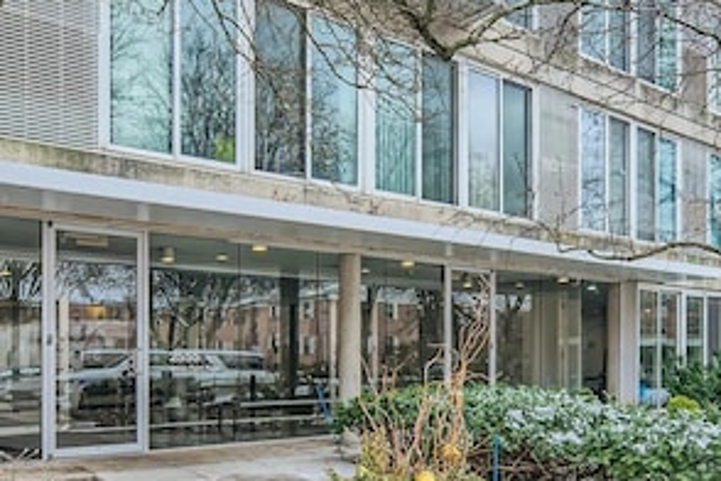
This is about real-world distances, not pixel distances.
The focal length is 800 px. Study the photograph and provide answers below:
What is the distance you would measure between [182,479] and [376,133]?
5313mm

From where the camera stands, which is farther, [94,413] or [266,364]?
[266,364]

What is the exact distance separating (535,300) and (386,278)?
3.41 meters

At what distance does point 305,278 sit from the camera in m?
10.8

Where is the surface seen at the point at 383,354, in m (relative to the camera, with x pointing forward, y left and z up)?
(11.43, -0.36, -1.64)

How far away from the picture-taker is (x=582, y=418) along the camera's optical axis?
19.9 ft

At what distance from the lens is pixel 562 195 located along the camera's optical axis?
12913mm

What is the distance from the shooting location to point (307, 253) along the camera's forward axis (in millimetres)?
10490

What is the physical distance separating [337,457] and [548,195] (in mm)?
6100

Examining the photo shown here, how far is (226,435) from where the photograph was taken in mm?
9993

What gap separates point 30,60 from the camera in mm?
8033

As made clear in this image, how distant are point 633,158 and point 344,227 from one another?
25.1ft

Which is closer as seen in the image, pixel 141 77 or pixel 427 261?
pixel 141 77

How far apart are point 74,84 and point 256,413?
4547 millimetres

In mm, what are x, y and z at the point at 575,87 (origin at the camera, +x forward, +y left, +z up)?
(13091, -3550, 2508)

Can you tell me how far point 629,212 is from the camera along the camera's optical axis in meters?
14.2

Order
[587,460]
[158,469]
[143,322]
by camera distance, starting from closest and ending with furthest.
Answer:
1. [587,460]
2. [158,469]
3. [143,322]

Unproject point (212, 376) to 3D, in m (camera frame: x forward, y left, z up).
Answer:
(10.01, 1.80, -1.69)

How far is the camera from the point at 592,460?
550 cm

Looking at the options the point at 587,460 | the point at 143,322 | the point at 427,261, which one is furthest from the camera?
the point at 427,261

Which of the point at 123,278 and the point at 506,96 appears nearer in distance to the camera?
the point at 123,278

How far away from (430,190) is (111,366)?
16.0ft

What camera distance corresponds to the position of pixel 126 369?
29.1ft
